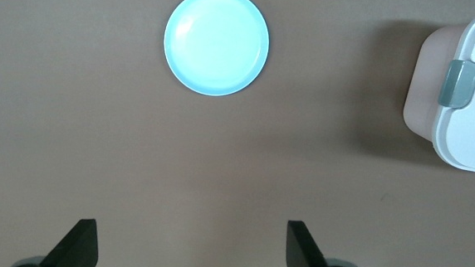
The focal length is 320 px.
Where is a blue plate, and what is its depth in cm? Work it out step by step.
Position in the image: (215, 42)
Edge pixels: (179, 4), (253, 79)
Apparent span = √((253 - 179)² + (79 - 4)²) = 105 px
Actual span ≈ 18.5 cm
Distance = focal length · actual span / apparent span = 320 · 18.5 / 105 = 56.4 cm
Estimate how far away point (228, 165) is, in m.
0.632
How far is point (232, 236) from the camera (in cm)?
66.4
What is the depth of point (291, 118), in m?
0.609
